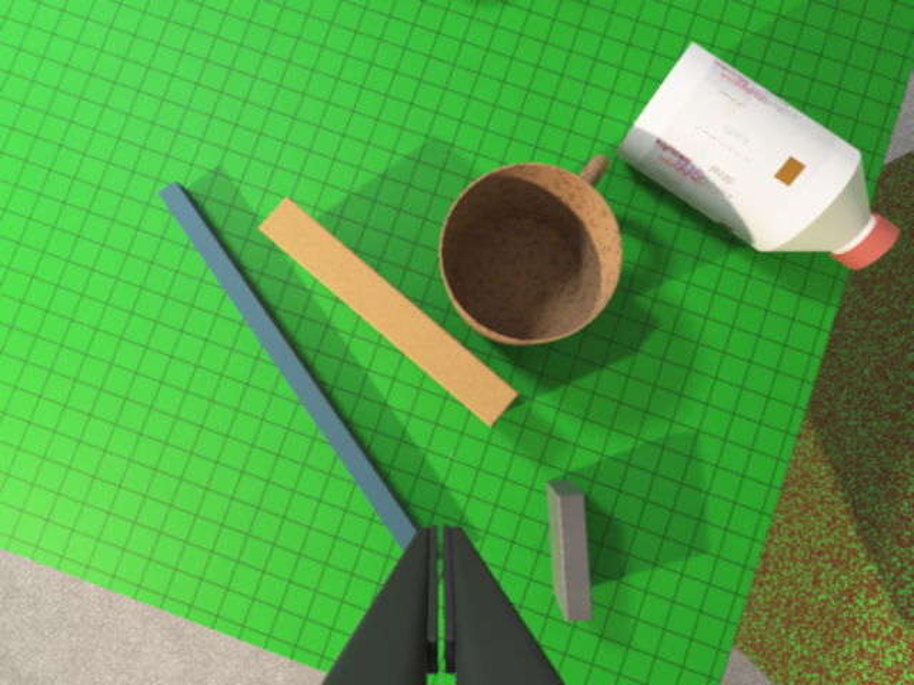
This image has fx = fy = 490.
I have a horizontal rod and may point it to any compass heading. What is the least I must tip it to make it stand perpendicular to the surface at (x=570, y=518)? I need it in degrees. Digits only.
90
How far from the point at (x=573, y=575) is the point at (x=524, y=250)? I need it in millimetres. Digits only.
194
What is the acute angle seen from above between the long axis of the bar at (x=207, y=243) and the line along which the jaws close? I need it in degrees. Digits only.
55
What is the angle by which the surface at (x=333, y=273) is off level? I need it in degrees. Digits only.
0
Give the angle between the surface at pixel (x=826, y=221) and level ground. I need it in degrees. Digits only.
50
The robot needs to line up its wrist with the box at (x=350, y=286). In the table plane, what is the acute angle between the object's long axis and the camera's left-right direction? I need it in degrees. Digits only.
40
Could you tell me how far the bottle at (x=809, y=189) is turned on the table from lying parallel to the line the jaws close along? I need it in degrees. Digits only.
36
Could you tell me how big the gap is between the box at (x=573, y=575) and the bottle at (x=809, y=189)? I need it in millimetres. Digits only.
177
